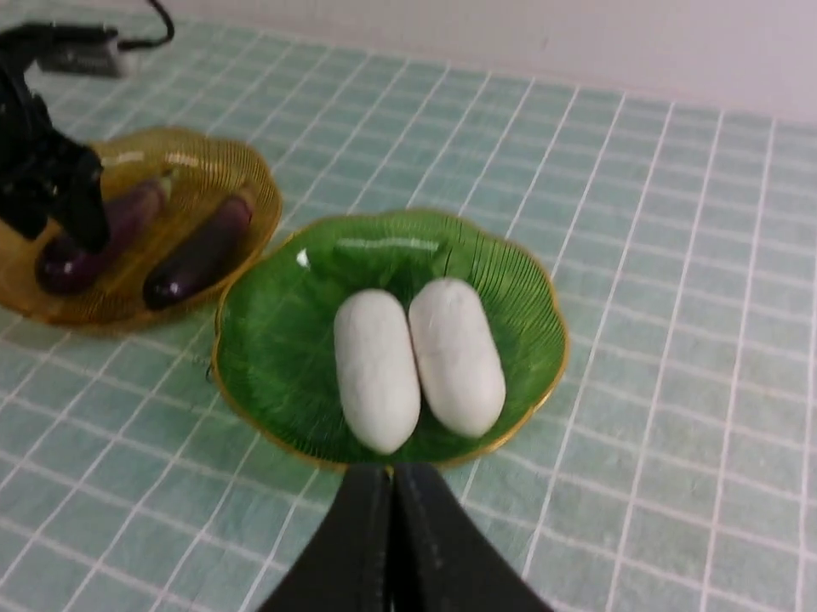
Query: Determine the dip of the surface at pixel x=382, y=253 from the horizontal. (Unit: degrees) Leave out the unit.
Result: 37
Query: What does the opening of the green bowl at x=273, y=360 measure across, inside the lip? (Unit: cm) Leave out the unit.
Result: 23.2
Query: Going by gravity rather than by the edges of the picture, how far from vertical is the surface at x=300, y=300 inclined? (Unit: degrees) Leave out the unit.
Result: 53
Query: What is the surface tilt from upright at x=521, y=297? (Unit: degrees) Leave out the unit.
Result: 37
